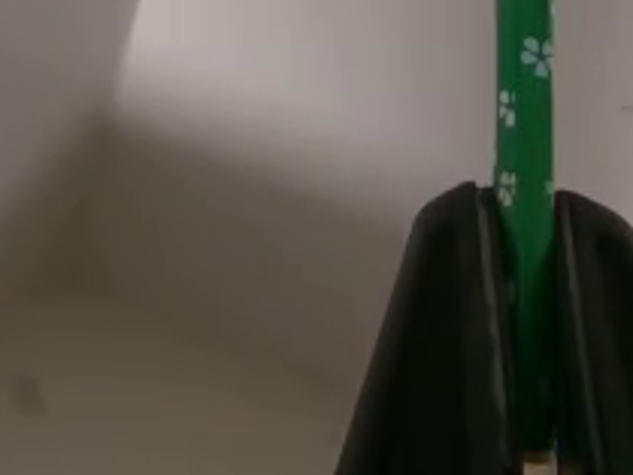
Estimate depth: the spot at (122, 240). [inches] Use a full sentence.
In this image, the depth of the spot at (122, 240) is roughly 13.2 inches.
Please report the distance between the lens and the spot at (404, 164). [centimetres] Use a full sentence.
The camera is separated from the spot at (404, 164) by 30.4 centimetres.
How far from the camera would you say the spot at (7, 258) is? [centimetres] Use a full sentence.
Looking through the camera, the spot at (7, 258) is about 30.6 centimetres away.
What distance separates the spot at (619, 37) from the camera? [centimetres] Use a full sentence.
The spot at (619, 37) has a depth from the camera of 27.7 centimetres.
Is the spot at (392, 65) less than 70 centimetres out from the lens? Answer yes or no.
yes
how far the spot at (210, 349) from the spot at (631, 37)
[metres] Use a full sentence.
The 3D distance between the spot at (210, 349) and the spot at (631, 37) comes to 0.167 metres.
